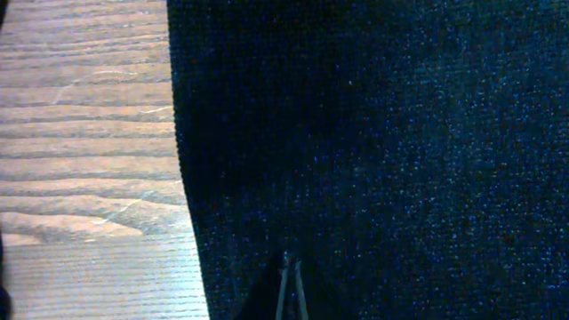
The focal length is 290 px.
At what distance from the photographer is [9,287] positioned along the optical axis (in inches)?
6.66

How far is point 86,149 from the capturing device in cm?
16.0

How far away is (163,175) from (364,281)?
0.125 m

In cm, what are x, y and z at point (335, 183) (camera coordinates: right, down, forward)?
(2.5, 1.2, 15.2)

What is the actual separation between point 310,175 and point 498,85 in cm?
10.7

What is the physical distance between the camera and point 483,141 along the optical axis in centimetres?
15.0

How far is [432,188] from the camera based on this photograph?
0.499 feet

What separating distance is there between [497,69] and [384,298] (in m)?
0.133

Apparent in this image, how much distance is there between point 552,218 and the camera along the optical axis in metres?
0.153

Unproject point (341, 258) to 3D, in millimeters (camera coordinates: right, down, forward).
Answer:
(29, 52, 154)

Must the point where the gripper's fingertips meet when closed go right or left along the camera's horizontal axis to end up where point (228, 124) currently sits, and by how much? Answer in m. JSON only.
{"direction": "left", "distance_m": 0.029}

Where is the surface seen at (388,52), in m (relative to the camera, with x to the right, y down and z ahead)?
(0.052, -0.055, 0.146)

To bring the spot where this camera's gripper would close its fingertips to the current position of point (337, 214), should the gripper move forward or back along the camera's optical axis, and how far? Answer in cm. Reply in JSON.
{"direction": "forward", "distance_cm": 5.8}

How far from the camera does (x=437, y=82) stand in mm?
147

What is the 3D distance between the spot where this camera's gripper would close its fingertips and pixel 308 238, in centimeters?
6.0

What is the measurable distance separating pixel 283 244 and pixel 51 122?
14.6cm

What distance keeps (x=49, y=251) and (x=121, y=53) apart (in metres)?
0.122

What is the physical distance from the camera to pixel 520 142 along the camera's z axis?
15.0 centimetres

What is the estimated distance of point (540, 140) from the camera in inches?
5.88

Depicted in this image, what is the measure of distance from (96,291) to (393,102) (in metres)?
0.200

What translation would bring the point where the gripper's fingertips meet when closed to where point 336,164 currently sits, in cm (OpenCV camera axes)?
(2.7, -3.2, 5.6)

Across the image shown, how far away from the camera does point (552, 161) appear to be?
0.494ft
